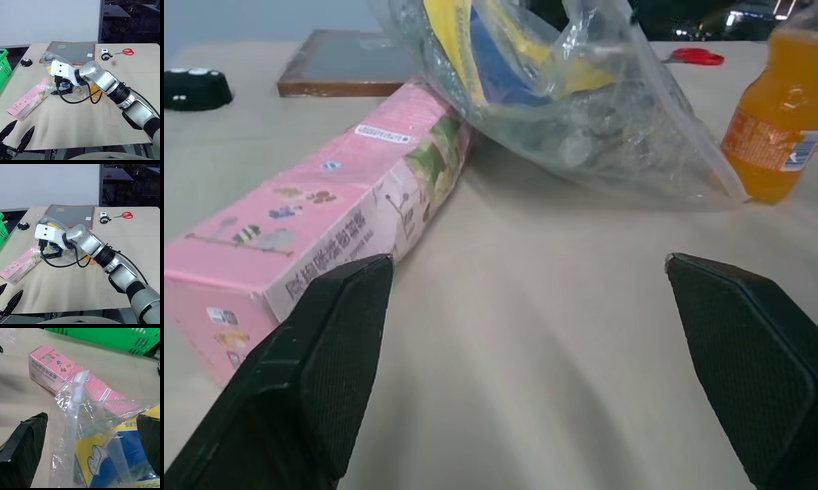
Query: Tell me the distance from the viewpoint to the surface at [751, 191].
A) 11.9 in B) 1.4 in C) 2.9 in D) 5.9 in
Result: A
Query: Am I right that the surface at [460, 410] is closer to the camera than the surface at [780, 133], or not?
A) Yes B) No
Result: A
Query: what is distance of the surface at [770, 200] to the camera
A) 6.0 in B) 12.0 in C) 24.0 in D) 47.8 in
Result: B
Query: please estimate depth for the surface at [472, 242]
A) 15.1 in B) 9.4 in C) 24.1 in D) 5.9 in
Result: B
